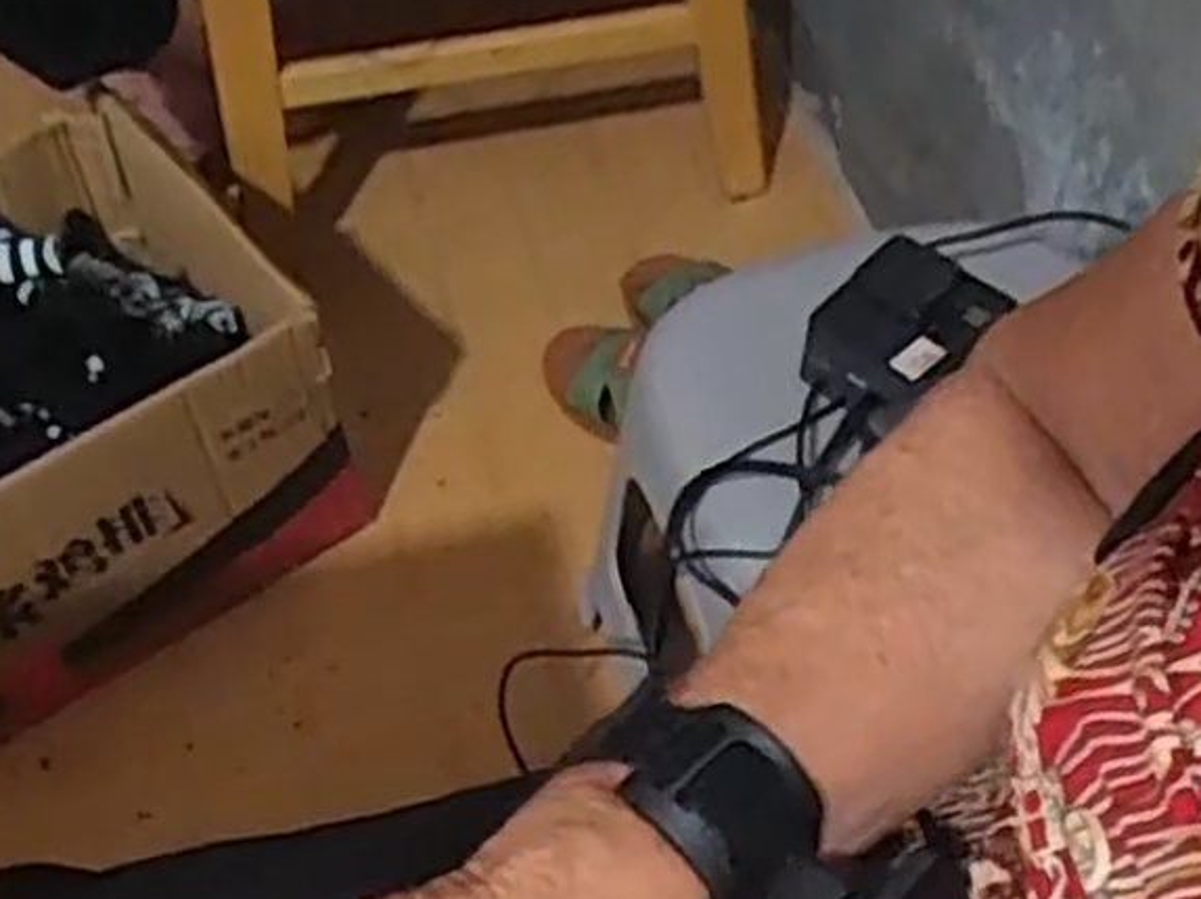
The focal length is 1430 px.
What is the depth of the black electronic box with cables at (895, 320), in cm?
69.5
